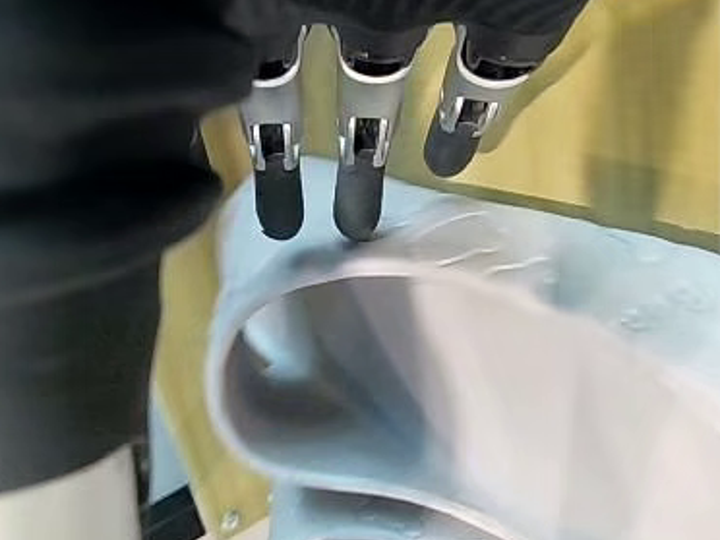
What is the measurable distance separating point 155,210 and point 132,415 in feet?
0.076

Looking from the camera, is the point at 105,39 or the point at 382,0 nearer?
the point at 105,39

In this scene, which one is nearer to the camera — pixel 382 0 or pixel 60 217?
pixel 60 217

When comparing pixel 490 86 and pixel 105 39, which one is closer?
pixel 105 39

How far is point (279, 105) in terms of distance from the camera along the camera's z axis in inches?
5.26

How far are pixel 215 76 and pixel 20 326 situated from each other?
2.7cm

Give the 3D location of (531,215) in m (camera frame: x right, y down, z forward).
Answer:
(0.050, -0.016, 0.174)

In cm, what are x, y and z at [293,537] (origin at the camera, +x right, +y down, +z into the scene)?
(-2.4, 9.4, 20.5)

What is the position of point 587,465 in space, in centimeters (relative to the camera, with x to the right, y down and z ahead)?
(6.0, 5.2, 15.9)

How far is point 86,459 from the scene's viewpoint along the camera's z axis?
0.181ft

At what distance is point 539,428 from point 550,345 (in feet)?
0.088

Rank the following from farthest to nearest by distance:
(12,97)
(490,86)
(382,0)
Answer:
(490,86), (382,0), (12,97)

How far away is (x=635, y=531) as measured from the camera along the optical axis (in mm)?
152

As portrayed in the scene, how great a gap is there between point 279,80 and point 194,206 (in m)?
0.079

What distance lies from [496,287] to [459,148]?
3.7 cm

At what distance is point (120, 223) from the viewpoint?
0.158ft

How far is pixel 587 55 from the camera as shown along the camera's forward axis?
0.640 feet

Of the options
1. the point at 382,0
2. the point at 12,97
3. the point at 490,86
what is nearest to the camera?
the point at 12,97

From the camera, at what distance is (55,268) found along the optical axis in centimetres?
4.5

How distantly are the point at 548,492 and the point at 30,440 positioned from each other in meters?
0.151

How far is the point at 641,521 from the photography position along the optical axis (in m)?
0.151

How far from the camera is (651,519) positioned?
149 mm

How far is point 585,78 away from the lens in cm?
19.7
